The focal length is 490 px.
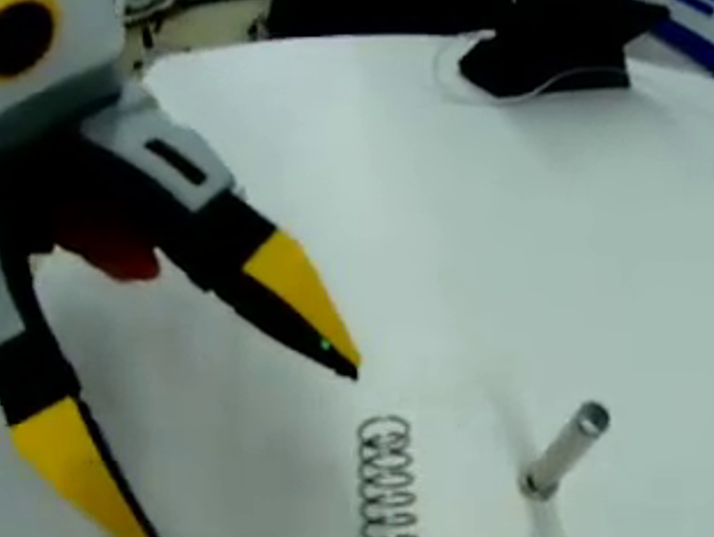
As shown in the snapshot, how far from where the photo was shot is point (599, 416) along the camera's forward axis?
131 millimetres

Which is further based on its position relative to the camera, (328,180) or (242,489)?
(328,180)

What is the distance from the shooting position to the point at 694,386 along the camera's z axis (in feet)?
0.661

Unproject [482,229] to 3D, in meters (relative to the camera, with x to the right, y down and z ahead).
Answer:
(0.075, -0.025, 0.285)

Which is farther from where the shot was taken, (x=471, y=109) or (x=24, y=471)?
(x=471, y=109)

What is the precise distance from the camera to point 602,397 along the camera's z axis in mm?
199

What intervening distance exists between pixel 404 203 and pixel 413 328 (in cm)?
10.0

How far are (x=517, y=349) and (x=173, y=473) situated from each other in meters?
0.166

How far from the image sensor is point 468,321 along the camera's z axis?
233 millimetres

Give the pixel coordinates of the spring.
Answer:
(388,494)

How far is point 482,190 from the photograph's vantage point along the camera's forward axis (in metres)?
0.314

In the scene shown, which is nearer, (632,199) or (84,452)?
(84,452)

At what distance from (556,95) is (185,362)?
0.431 metres

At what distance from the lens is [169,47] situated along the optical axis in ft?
9.904

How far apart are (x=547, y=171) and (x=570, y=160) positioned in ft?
0.115

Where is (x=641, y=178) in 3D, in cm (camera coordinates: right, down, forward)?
(22.9, -8.0, 34.2)

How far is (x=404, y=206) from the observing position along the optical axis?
0.983 feet

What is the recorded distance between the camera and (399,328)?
0.229m
